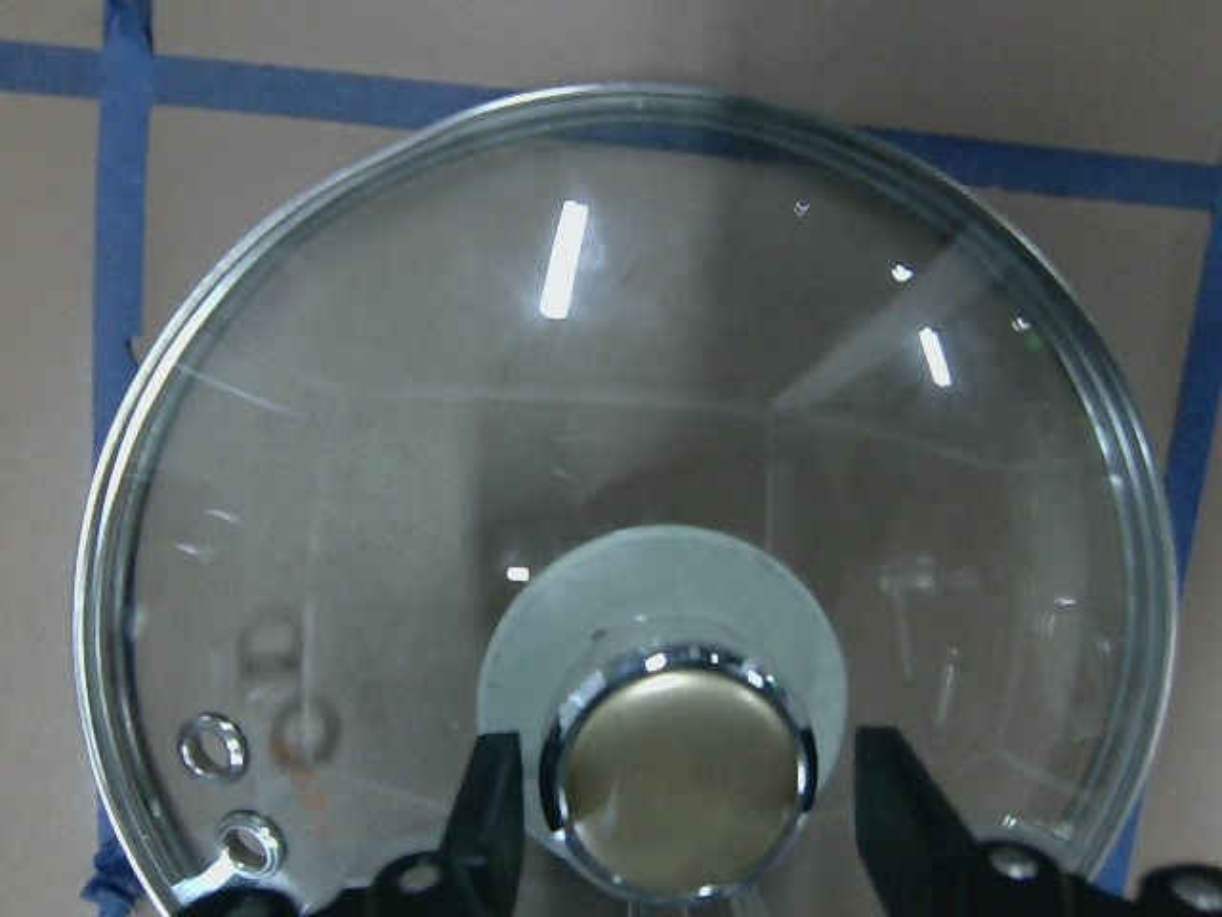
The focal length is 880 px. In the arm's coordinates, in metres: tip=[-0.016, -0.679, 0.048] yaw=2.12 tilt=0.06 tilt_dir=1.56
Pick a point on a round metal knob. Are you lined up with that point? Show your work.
Round metal knob: pixel (674, 755)
Where the gripper would land: (684, 778)
Gap right in the picture: about -0.004 m
Gap up in the picture: about 0.013 m
Picture right, in the arm's axes = (cos(yaw), sin(yaw)) = (cos(2.12), sin(2.12)) = (-0.522, 0.853)
Picture up, in the arm's axes = (-sin(yaw), cos(yaw)) = (-0.853, -0.522)
Move = gap right * picture right + gap up * picture up = -0.004 * (-0.522, 0.853) + 0.013 * (-0.853, -0.522) = (-0.009, -0.010) m
New position = tip + move = (-0.016, -0.679) + (-0.009, -0.010) = (-0.025, -0.689) m
Length of the move = sqrt((-0.009)^2 + (-0.010)^2) = 0.013 m
Lined up (within 0.02 m)? 0.013 < 0.02, so yes
